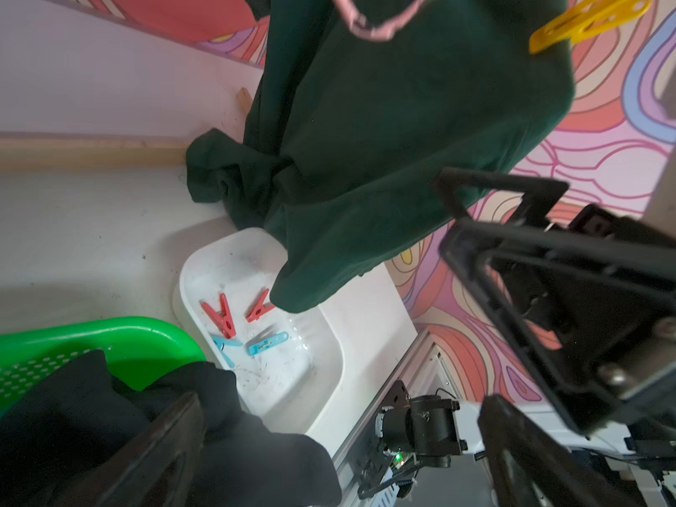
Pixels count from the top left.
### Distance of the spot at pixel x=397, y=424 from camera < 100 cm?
yep

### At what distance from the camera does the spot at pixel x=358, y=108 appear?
approximately 30.8 cm

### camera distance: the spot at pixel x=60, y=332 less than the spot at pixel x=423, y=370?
yep

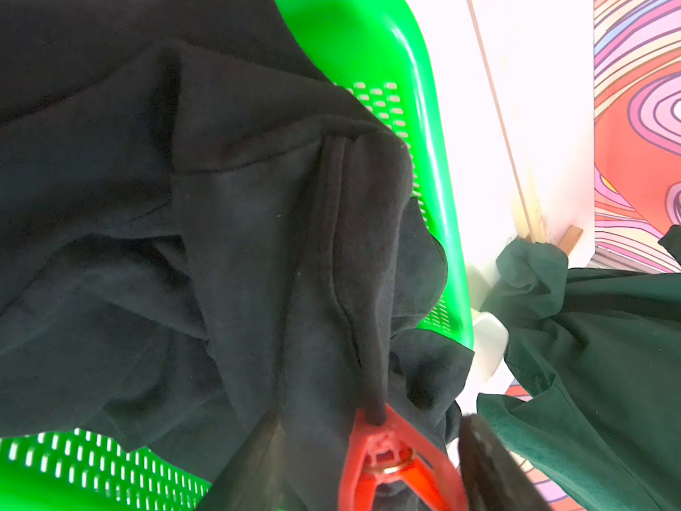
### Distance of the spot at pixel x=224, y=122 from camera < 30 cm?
yep

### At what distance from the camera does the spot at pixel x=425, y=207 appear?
approximately 24.0 cm

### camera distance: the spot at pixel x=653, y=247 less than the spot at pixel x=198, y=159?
nope

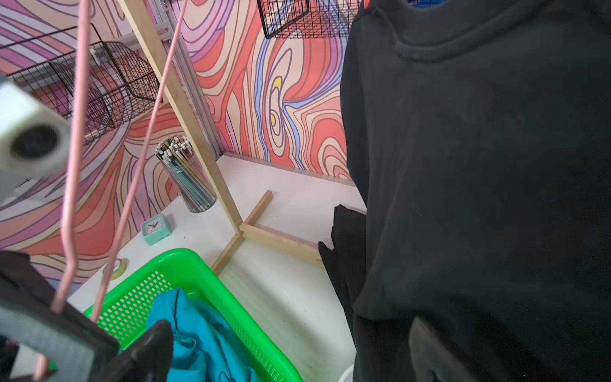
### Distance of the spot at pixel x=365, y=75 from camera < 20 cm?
nope

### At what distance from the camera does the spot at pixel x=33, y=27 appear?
approximately 43.9 cm

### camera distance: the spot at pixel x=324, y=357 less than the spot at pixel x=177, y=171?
yep

